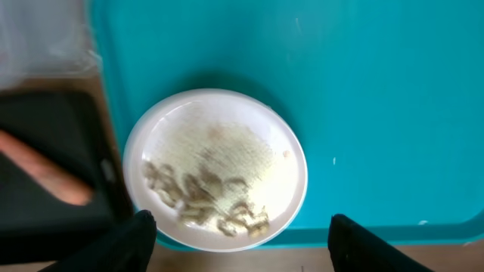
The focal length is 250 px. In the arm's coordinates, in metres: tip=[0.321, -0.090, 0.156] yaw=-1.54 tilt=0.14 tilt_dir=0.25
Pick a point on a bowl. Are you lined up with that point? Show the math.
Bowl: pixel (169, 143)
Spot straight below the gripper: (246, 121)
Error right in the image ≈ -0.081 m
Error up in the image ≈ -0.027 m
Image right, in the arm's axes = (cos(yaw), sin(yaw)) = (cos(-1.54), sin(-1.54)) = (0.031, -1.000)
Image up, in the arm's axes = (-sin(yaw), cos(yaw)) = (1.000, 0.031)
Move = error right * image right + error up * image up = -0.081 * (0.031, -1.000) + (-0.027) * (1.000, 0.031) = (-0.030, 0.080) m
New position = tip + move = (0.321, -0.090) + (-0.030, 0.080) = (0.291, -0.010) m
Distance to move = sqrt((-0.030)^2 + 0.080^2) = 0.085 m
Lined up (within 0.02 m)? 0.085 >= 0.02, so no
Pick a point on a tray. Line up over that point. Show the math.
Tray: pixel (364, 68)
Spot straight below the gripper: (246, 121)
Error right in the image ≈ 0.110 m
Error up in the image ≈ 0.052 m
Image right, in the arm's axes = (cos(yaw), sin(yaw)) = (cos(-1.54), sin(-1.54)) = (0.031, -1.000)
Image up, in the arm's axes = (-sin(yaw), cos(yaw)) = (1.000, 0.031)
Move = error right * image right + error up * image up = 0.110 * (0.031, -1.000) + 0.052 * (1.000, 0.031) = (0.055, -0.108) m
New position = tip + move = (0.321, -0.090) + (0.055, -0.108) = (0.376, -0.198) m
Distance to move = sqrt(0.055^2 + (-0.108)^2) = 0.121 m
Lined up before the move (within 0.02 m)? 0.121 >= 0.02, so no
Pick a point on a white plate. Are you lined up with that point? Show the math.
White plate: pixel (225, 106)
Spot straight below the gripper: (246, 121)
Error right in the image ≈ -0.021 m
Error up in the image ≈ 0.016 m
Image right, in the arm's axes = (cos(yaw), sin(yaw)) = (cos(-1.54), sin(-1.54)) = (0.031, -1.000)
Image up, in the arm's axes = (-sin(yaw), cos(yaw)) = (1.000, 0.031)
Move = error right * image right + error up * image up = -0.021 * (0.031, -1.000) + 0.016 * (1.000, 0.031) = (0.015, 0.021) m
New position = tip + move = (0.321, -0.090) + (0.015, 0.021) = (0.336, -0.069) m
Distance to move = sqrt(0.015^2 + 0.021^2) = 0.026 m
Lined up (within 0.02 m)? 0.026 >= 0.02, so no
